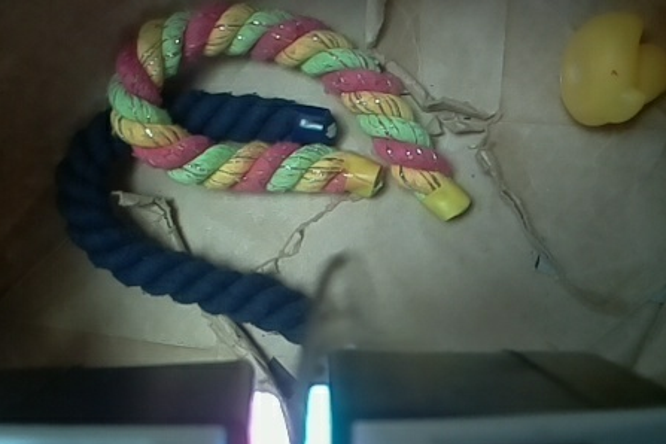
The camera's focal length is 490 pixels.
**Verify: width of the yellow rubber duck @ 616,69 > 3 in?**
No.

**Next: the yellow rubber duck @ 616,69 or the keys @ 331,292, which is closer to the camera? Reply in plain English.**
The yellow rubber duck is in front.

